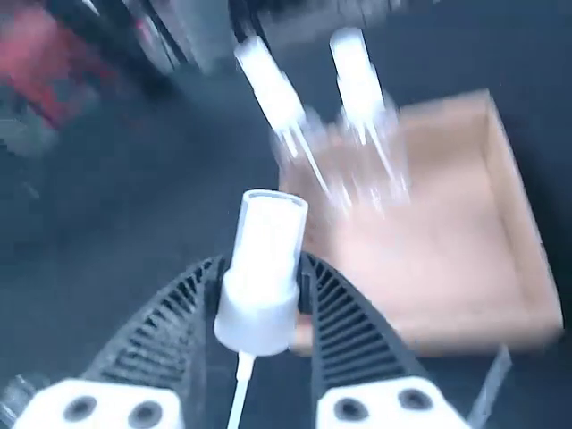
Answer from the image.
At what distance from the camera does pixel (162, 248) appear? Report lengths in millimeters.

About 385 mm.

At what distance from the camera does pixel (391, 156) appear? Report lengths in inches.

About 11.3 in.

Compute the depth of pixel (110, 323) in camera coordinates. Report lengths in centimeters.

About 36.5 cm.

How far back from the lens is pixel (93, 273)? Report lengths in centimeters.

About 40.3 cm.

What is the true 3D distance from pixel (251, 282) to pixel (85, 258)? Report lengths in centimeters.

About 36.4 cm.

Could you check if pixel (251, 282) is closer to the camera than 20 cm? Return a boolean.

True

